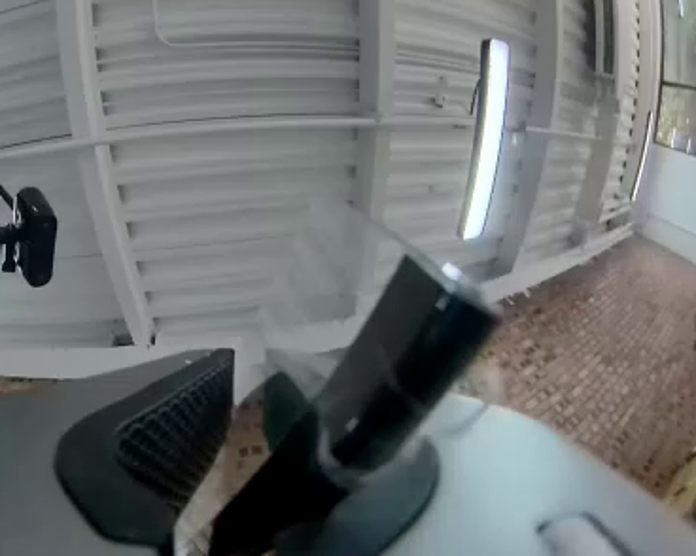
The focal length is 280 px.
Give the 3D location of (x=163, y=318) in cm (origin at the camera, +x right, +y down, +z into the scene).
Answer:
(-117.9, 31.9, 163.6)

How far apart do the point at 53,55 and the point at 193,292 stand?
1.549m

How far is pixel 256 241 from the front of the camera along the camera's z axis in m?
1.611

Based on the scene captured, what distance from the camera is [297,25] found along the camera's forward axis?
102.7cm

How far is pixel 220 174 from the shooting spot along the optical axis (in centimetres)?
129.8

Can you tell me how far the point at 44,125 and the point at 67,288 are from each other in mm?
1009

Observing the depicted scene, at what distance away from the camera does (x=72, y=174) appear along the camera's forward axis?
925 mm

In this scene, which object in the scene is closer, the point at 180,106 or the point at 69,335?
the point at 180,106

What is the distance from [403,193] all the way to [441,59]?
0.851 meters

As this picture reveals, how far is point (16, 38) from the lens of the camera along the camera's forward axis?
0.404m

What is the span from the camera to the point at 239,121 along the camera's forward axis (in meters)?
1.164

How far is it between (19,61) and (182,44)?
856 millimetres

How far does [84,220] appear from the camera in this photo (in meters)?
1.072

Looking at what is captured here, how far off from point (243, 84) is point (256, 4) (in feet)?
1.291

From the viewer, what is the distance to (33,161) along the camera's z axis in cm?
77.5

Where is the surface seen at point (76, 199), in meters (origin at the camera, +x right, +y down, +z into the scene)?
(-1.381, -0.355, 0.997)

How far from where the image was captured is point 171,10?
724mm

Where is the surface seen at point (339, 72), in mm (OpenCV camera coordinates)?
(16, -1044, 1263)

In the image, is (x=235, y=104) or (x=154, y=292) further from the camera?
(x=154, y=292)

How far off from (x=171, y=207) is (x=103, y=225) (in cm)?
37.7

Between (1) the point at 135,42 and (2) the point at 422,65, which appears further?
(2) the point at 422,65
